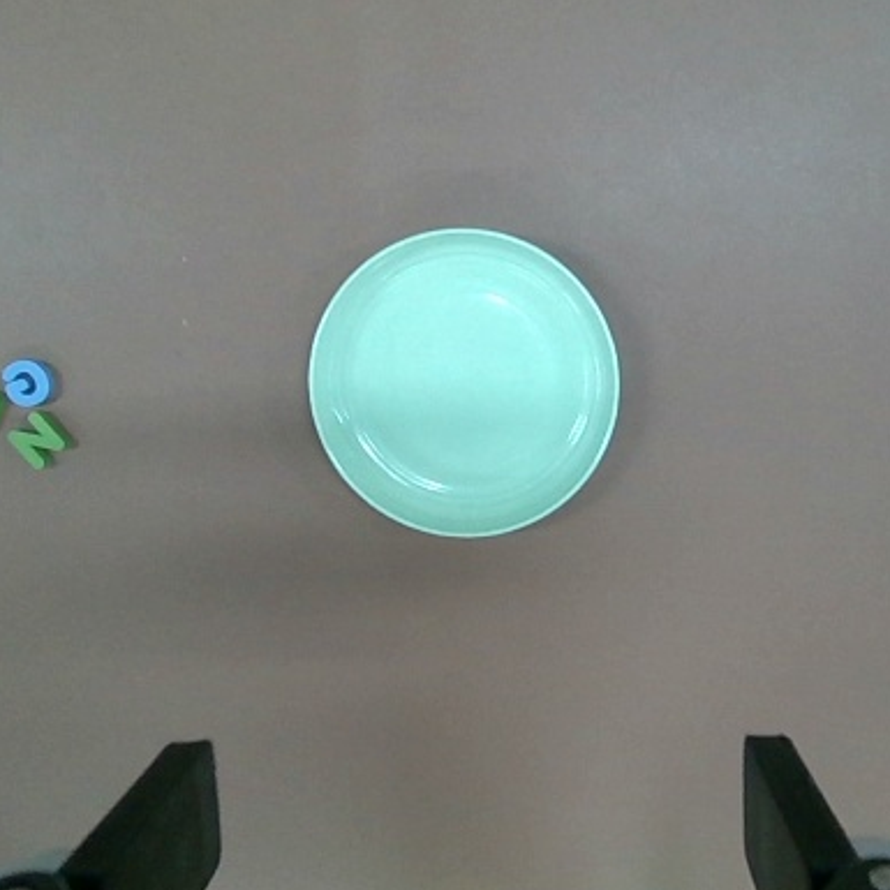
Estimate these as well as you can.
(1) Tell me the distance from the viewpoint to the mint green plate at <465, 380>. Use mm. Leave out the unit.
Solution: 592
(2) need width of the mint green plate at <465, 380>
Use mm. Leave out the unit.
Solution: 198
